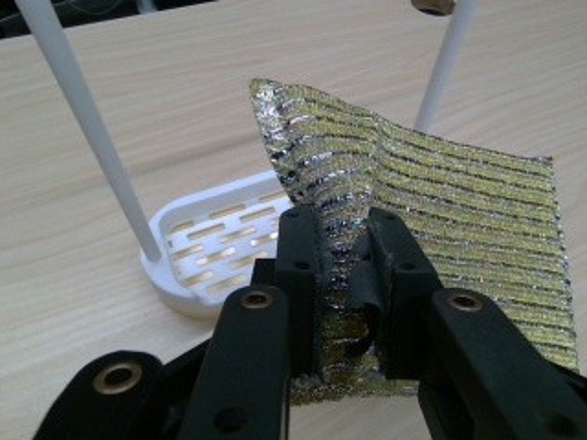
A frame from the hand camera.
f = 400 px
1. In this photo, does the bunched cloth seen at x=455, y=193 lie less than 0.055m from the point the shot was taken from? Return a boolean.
False
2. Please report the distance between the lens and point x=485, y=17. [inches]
It's 16.1in away.
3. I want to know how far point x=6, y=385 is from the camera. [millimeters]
Roughly 195mm from the viewpoint.
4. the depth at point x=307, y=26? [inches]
15.3in.
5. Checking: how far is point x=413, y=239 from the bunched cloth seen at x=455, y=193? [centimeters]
Roughly 5.0cm.
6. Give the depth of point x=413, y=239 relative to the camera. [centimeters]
About 9.1cm.
